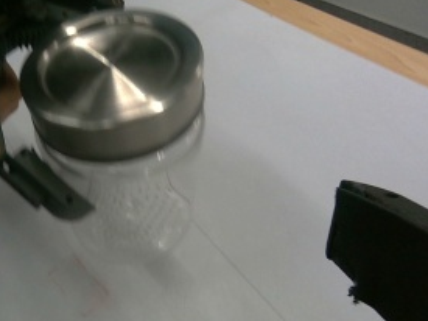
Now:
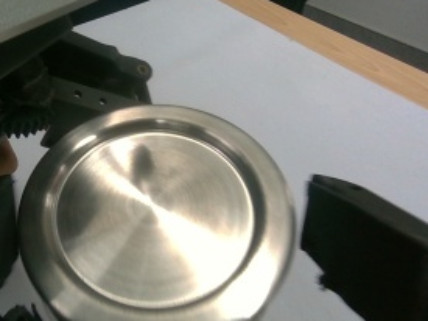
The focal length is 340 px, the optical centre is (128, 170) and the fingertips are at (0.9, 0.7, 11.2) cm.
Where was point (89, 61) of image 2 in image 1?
out of view
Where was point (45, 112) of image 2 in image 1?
[40, 28]
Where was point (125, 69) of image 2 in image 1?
out of view
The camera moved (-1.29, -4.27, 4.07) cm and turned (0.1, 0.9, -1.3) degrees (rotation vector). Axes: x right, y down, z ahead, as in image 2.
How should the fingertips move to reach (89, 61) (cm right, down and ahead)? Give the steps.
In image 1: out of view, so can't triangulate
Estimated depth ≈ 13.5 cm
Right of the camera = (x − centre x) × depth / focal length = (89 − 128) × 13.5 / 340 = -1.5 cm
Down from the camera = (y − centre y) × depth / focal length = (61 − 170) × 13.5 / 340 = -4.3 cm
From the fingertips = (right, down, depth) − fingertips = (-1.5, -4.3, 13.5) − (0.9, 0.7, 11.2) = (-2.4, -5.0, 2.3) cm
Is that point where the fingertips would close? no
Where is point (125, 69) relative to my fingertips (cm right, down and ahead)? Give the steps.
In image 1: out of view, so can't triangulate
Estimated depth ≈ 14.0 cm
Right of the camera = (x − centre x) × depth / focal length = (125 − 128) × 14.0 / 340 = -0.1 cm
Down from the camera = (y − centre y) × depth / focal length = (69 − 170) × 14.0 / 340 = -4.2 cm
From the fingertips = (right, down, depth) − fingertips = (-0.1, -4.2, 14.0) − (0.9, 0.7, 11.2) = (-1.0, -4.9, 2.8) cm
Is that point where the fingertips would close? no
